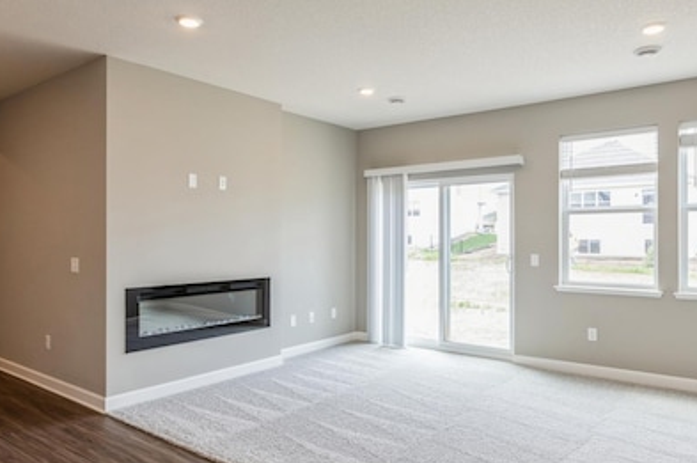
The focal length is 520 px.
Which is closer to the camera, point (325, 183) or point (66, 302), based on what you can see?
point (66, 302)

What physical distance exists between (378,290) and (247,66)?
317cm

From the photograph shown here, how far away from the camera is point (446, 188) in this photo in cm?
610

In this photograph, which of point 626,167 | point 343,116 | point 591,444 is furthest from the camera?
point 343,116

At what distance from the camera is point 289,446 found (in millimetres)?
3284

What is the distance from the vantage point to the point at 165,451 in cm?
327

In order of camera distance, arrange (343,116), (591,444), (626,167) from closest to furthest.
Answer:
(591,444), (626,167), (343,116)

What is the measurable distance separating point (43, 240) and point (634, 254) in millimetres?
5332

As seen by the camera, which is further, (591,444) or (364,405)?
(364,405)

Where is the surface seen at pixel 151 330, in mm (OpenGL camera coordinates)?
(-1605, -819, -4304)

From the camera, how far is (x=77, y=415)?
3908mm

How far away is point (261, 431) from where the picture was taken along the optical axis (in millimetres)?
3531

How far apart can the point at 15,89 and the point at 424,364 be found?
473 cm

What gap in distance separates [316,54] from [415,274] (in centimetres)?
317

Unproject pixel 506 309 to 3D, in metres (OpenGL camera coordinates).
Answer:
(1.72, -0.85, -5.61)

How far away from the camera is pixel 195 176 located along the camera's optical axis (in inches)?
184

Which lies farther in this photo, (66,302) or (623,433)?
(66,302)

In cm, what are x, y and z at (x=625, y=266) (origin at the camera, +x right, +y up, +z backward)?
(261, -34, -485)

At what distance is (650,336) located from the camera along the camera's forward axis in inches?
182

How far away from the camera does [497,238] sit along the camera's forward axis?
5697mm

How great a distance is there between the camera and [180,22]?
344 cm

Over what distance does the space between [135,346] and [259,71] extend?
8.03 ft

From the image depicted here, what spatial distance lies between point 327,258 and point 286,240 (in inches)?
27.5
